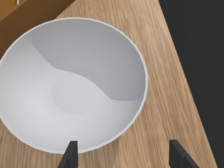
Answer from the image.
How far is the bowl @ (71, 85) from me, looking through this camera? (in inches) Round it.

roughly 11in

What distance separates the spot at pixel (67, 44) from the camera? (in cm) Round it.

roughly 30cm

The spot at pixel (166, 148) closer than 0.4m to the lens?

yep

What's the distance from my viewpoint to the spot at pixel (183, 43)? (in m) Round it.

roughly 0.73m

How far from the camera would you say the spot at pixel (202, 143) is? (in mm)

roughly 264mm

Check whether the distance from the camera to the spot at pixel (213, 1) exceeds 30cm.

yep

